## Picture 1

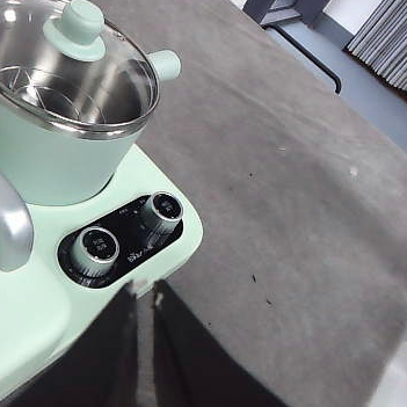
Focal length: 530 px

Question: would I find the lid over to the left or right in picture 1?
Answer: left

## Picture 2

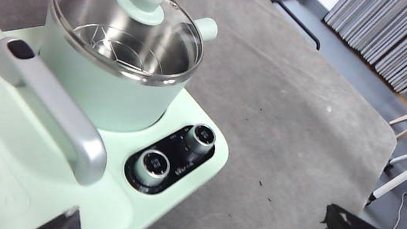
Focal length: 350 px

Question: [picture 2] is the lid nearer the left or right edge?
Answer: left

